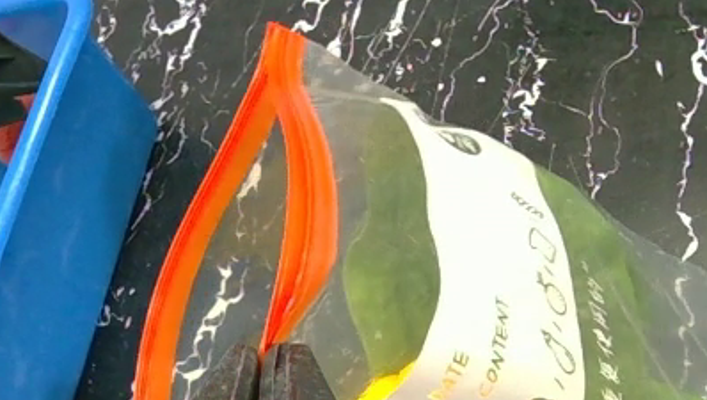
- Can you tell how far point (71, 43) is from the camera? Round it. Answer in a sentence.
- The distance from the camera to point (71, 43) is 0.49 meters.
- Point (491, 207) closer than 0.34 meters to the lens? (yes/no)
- yes
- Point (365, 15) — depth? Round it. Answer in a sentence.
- Looking through the camera, point (365, 15) is about 0.56 meters away.
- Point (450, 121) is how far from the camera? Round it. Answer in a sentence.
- The range from the camera to point (450, 121) is 0.49 meters.
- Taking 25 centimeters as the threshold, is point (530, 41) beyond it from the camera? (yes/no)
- yes
